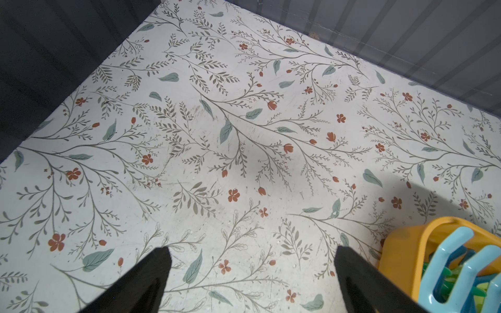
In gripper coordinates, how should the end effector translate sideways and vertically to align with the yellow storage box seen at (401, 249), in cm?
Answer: 16.5 centimeters right; 8.3 centimeters down.
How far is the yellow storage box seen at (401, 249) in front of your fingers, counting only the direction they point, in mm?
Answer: 65 millimeters.
